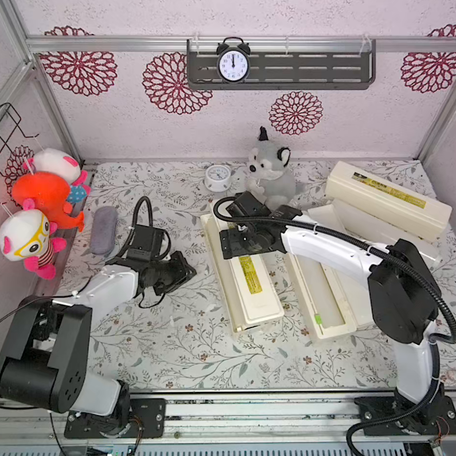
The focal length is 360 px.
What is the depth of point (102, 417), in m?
0.635
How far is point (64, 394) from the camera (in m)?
0.439
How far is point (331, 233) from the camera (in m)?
0.597
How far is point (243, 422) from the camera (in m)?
0.761
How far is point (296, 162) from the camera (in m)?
1.247
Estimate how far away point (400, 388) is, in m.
0.655
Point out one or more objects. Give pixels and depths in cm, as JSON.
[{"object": "back right cream dispenser", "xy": [425, 218], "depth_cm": 99.1}, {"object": "black alarm clock", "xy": [233, 63], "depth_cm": 91.6}, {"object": "white plush with glasses", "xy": [26, 237], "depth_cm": 80.8}, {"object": "white pink plush", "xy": [55, 161], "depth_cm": 96.0}, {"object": "red plush toy", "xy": [49, 193], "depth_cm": 90.2}]
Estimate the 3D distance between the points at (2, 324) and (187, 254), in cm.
58.5
